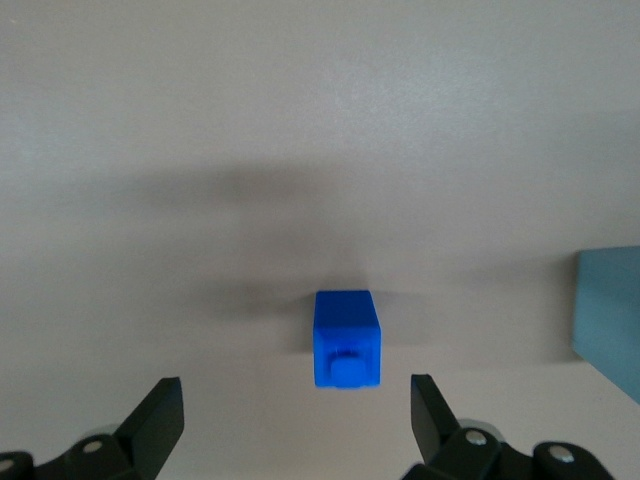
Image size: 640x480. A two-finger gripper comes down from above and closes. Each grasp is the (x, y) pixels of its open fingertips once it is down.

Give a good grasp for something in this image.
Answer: [[299, 341], [391, 339]]

